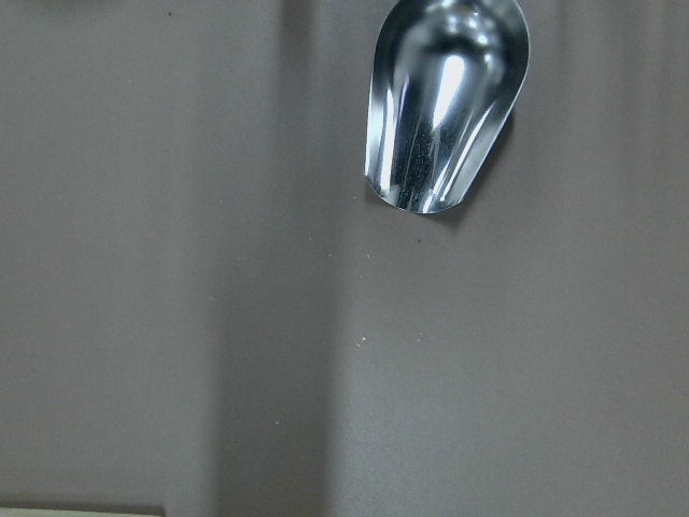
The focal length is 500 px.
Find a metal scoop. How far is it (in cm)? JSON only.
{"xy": [450, 64], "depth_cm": 32.4}
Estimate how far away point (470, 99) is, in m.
0.322
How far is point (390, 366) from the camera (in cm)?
35.4
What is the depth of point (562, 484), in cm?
34.1
